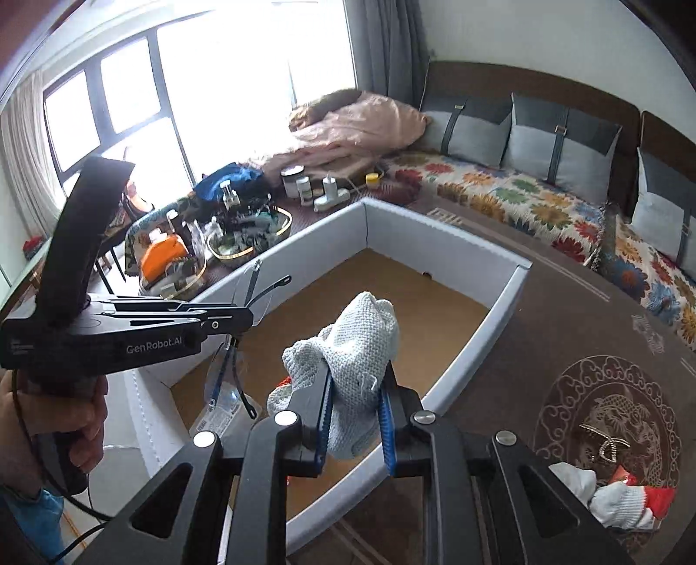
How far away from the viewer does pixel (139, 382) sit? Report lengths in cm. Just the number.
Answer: 24.7
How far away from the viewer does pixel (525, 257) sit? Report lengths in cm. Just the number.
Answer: 46.3
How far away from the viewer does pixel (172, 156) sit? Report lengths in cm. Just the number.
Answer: 197.6
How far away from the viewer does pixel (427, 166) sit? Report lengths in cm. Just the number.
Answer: 107.0
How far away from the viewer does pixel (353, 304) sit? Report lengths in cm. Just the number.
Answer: 11.8
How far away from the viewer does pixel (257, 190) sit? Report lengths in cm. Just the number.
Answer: 91.5
